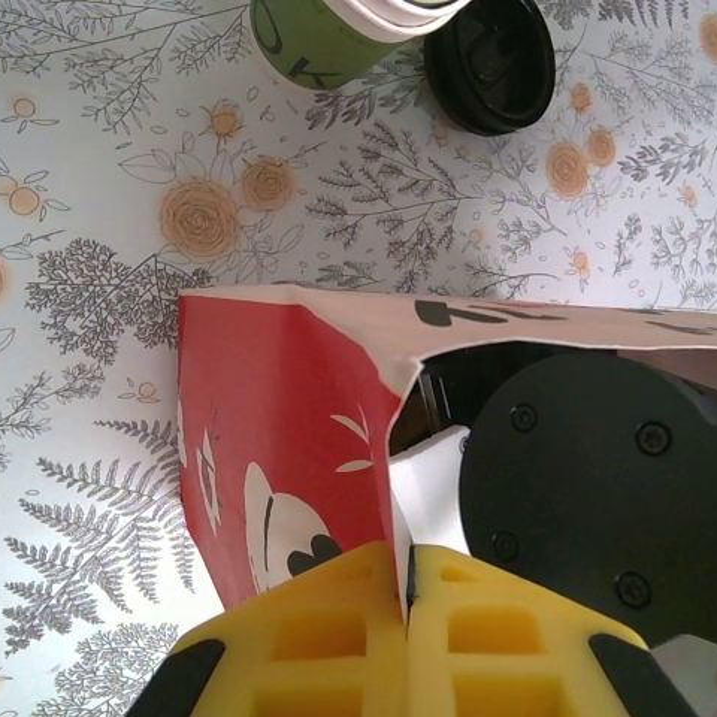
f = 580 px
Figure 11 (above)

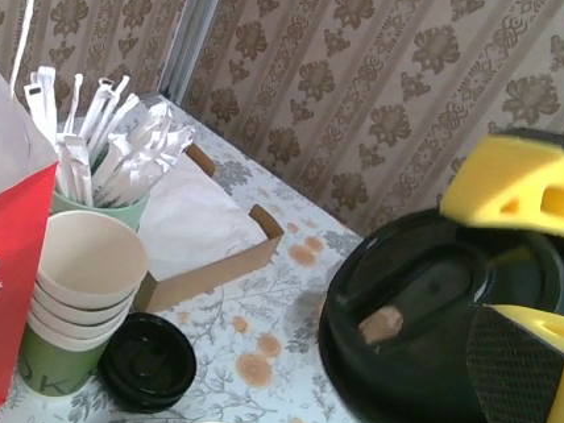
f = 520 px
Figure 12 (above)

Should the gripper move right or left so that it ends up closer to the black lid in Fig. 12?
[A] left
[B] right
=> [A] left
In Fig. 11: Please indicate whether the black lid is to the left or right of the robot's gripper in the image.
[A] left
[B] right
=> [B] right
